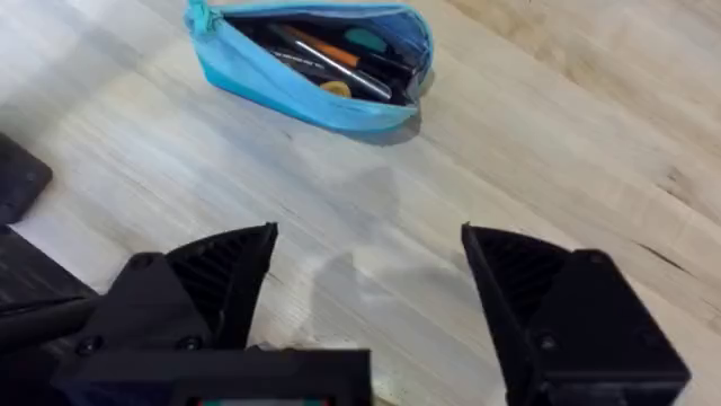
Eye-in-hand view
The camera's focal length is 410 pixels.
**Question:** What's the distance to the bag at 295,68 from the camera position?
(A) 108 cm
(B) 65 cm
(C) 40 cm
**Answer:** (C) 40 cm

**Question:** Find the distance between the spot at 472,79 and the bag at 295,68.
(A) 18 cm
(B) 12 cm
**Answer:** (A) 18 cm

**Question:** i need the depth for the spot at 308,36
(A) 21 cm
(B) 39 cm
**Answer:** (B) 39 cm

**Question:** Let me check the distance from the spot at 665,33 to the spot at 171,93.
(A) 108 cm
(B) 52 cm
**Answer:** (B) 52 cm

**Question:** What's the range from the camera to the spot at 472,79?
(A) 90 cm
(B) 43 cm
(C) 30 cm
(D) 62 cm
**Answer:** (B) 43 cm

